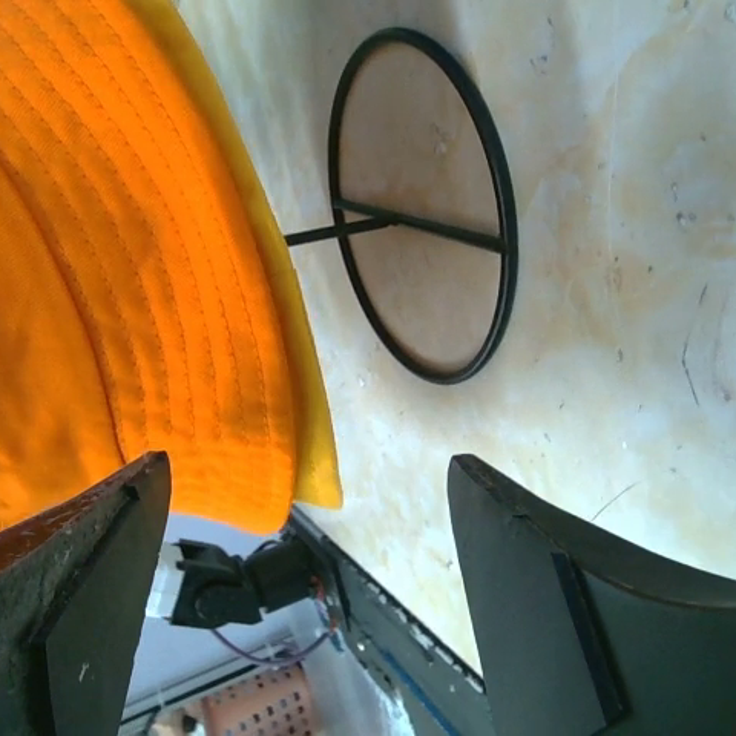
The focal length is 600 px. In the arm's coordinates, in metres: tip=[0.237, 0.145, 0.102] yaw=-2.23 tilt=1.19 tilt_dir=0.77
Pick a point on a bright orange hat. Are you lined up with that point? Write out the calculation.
Bright orange hat: at (69, 299)
Going straight down, the gripper lands at: (599, 365)
Gap right in the picture ≈ -0.061 m
Gap up in the picture ≈ 0.018 m
Picture right, in the arm's axes = (cos(yaw), sin(yaw)) = (cos(-2.23), sin(-2.23)) = (-0.612, -0.790)
Picture up, in the arm's axes = (-sin(yaw), cos(yaw)) = (0.790, -0.612)
Move = gap right * picture right + gap up * picture up = -0.061 * (-0.612, -0.790) + 0.018 * (0.790, -0.612) = (0.052, 0.037) m
Goal = tip + move = (0.237, 0.145) + (0.052, 0.037) = (0.289, 0.182) m
Distance to move = sqrt(0.052^2 + 0.037^2) = 0.064 m
Lined up (within 0.02 m)? 0.064 >= 0.02, so no
